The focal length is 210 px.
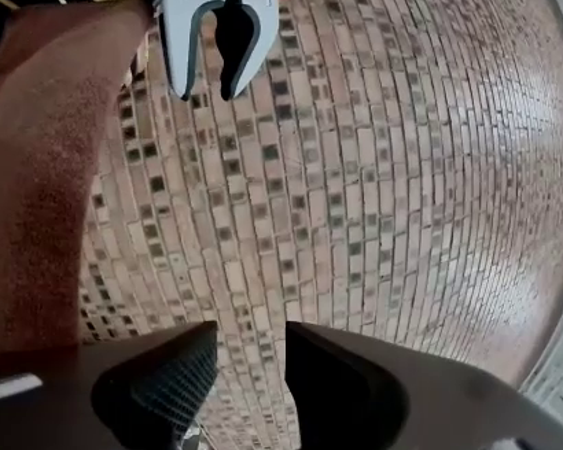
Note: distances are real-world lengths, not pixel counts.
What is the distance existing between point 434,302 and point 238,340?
886 millimetres

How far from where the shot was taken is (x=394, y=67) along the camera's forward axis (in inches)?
22.80

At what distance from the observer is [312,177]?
2.081 ft

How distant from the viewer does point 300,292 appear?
0.726 metres

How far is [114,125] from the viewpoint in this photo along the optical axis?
0.507 meters

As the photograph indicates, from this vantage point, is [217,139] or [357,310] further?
[357,310]

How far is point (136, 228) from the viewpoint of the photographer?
598mm

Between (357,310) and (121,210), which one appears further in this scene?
(357,310)

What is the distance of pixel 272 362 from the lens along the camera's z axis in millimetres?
800

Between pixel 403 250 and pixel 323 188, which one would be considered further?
pixel 403 250

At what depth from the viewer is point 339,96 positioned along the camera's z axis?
0.585 metres

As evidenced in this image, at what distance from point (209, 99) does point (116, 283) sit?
2.458ft

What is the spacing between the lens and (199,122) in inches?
21.69

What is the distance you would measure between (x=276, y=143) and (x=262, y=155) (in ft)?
0.182

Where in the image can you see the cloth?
[21,192]

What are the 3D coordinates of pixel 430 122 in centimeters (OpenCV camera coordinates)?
(54.6, -36.1, 63.9)

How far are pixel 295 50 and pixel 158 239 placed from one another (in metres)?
0.757

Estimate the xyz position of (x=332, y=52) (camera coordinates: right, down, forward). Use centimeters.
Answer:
(18.0, -54.1, 54.7)
